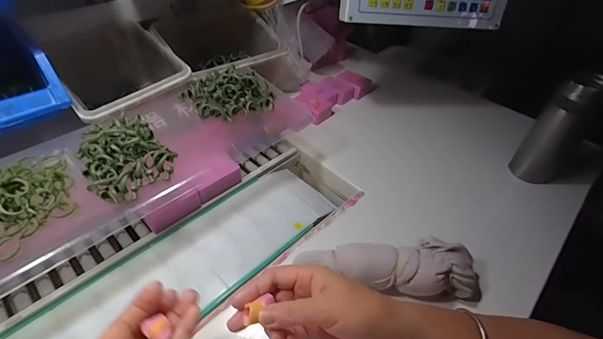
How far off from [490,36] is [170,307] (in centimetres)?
59.4

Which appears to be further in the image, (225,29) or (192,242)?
(225,29)

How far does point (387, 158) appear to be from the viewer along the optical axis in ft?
2.30

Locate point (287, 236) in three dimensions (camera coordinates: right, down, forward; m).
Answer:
(-0.019, 0.090, 0.438)

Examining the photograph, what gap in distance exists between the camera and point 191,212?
0.46m

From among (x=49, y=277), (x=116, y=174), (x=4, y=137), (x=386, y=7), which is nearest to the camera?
(x=116, y=174)

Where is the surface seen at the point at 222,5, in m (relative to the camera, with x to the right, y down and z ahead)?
(-0.147, -0.305, 0.602)

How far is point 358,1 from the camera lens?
462mm

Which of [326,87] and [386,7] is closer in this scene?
[386,7]

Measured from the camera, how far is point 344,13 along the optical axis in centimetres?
48.4

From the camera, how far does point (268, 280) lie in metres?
0.30

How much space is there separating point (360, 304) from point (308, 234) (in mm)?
183

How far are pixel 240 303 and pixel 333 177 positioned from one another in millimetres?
299

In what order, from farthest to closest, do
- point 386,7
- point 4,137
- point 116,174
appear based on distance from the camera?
point 4,137, point 386,7, point 116,174

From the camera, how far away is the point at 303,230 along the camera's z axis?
17.43 inches

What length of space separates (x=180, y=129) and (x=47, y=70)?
16.4 centimetres

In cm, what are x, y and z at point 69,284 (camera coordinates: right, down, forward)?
(-26.9, 13.4, 37.7)

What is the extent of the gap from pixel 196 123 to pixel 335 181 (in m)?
0.24

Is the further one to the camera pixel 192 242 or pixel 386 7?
pixel 386 7

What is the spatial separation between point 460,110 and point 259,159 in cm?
47.4

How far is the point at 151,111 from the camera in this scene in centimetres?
45.1

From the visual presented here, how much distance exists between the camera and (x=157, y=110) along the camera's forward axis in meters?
0.45

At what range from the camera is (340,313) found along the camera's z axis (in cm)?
27.0
